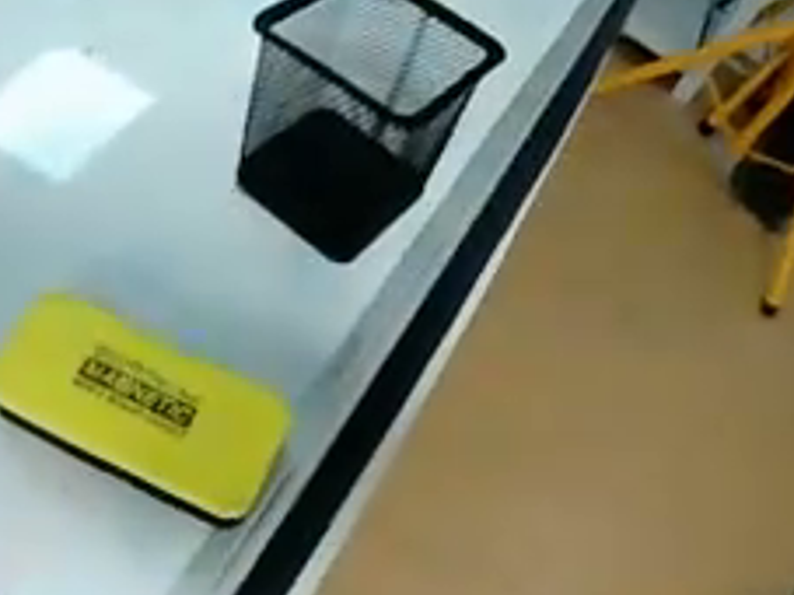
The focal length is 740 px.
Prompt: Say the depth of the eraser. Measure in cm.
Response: 25.4 centimeters

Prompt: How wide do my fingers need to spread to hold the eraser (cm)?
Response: 5.3 centimeters

